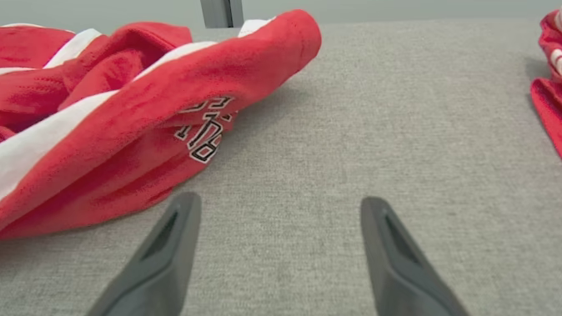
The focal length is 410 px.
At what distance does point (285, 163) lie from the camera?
20.5cm

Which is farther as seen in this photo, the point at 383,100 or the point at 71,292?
the point at 383,100

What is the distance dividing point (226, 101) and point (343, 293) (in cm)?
10.4

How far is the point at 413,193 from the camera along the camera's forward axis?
186 mm

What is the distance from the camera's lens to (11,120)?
19.8 centimetres

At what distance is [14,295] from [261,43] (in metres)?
0.149

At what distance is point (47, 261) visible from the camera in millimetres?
164

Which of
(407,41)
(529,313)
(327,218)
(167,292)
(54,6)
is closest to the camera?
(167,292)

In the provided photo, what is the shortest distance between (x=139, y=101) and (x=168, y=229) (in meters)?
0.083

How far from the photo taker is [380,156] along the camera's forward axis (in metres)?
0.207

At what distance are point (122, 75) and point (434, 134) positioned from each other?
6.23 inches

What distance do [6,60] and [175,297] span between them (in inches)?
10.11

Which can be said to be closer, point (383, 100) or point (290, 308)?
point (290, 308)

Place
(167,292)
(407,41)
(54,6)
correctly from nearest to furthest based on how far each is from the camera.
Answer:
(167,292)
(407,41)
(54,6)

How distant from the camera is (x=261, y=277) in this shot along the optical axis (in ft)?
0.508

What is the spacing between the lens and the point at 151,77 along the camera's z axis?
0.544ft

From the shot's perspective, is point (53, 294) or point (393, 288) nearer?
point (393, 288)

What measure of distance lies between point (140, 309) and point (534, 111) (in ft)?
0.798

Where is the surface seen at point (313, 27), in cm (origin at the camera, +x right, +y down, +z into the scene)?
(1.8, -7.2, 22.9)

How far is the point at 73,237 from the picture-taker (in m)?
0.173

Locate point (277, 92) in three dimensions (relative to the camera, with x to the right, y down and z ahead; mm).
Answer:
(-3, -41, 259)

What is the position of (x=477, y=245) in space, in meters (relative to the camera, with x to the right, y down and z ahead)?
(0.080, 0.036, 0.163)

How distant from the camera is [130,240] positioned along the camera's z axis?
17.0 centimetres
